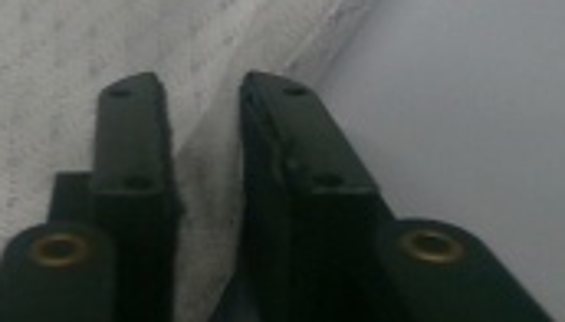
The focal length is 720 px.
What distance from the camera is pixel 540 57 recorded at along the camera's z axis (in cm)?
15.3

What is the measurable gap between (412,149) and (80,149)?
0.208 feet

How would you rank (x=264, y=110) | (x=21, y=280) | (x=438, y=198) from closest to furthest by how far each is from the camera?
(x=21, y=280)
(x=264, y=110)
(x=438, y=198)

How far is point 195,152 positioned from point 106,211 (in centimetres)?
3.7

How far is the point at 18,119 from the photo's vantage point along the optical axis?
11.0cm

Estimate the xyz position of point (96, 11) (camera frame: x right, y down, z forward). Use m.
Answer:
(-0.033, -0.027, 0.122)

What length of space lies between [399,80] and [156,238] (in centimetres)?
8.4

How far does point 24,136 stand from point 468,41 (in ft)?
0.297

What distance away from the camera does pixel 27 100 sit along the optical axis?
0.112 m

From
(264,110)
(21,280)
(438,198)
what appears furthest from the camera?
(438,198)

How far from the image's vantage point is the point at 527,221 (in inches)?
5.45

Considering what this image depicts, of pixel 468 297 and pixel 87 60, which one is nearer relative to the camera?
pixel 468 297

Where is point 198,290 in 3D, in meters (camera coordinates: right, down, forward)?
(-0.012, 0.017, 0.098)

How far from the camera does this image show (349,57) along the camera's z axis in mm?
134

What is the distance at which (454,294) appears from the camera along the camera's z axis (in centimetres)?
6.6

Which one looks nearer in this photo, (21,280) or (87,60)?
(21,280)

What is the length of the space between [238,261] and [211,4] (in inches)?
1.89

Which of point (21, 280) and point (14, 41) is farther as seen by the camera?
point (14, 41)

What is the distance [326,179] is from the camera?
7.7cm

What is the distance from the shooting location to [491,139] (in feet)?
0.472

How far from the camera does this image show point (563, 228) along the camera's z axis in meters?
0.139

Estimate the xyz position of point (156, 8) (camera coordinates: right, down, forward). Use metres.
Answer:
(-0.022, -0.027, 0.123)

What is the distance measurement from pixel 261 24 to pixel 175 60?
0.054ft
